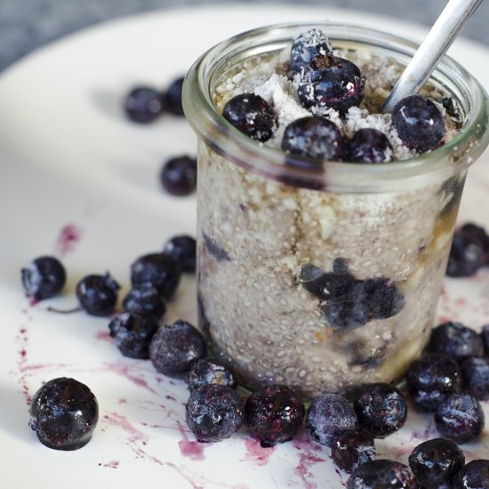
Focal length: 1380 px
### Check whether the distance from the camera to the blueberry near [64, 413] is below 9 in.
No

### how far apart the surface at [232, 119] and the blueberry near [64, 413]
Around 2.8 in

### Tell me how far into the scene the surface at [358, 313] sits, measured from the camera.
Around 11.3 in

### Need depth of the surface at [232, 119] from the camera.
Around 10.9 in

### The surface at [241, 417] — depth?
Around 11.5 in

